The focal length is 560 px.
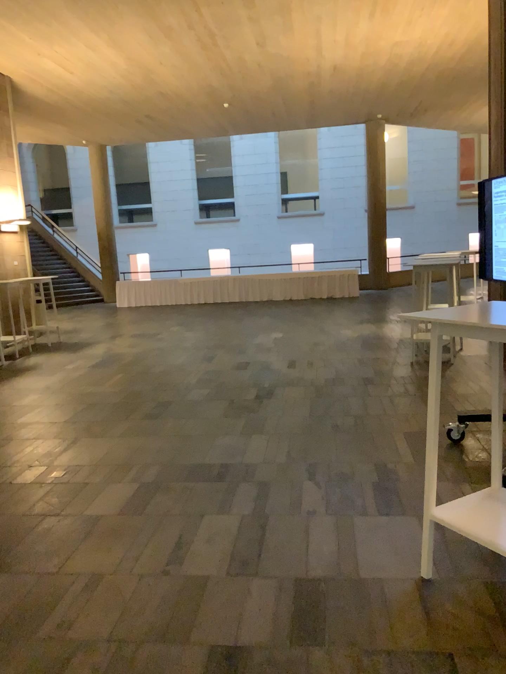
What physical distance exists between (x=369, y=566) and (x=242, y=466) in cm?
143

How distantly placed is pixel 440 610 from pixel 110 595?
1400mm

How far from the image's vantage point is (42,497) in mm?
3510

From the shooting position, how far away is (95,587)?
255cm

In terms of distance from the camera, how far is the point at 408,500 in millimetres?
3166

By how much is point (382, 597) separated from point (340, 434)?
2.05m

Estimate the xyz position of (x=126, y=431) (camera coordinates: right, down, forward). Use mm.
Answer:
(-1043, 851, 4652)

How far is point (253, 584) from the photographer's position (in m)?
2.49

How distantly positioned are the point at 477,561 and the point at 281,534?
943mm

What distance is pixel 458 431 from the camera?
402 centimetres

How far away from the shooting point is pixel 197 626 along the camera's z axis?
2240 millimetres

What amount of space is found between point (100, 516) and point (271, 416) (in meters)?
2.03

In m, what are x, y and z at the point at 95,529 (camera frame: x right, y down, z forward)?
(-0.86, 1.10, 3.07)

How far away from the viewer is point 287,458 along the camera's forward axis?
3.96m

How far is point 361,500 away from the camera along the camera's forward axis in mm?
3219

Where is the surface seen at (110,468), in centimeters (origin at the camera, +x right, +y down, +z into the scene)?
(-99, 97, 391)

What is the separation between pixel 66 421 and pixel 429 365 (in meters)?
3.67

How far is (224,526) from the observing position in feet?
9.93
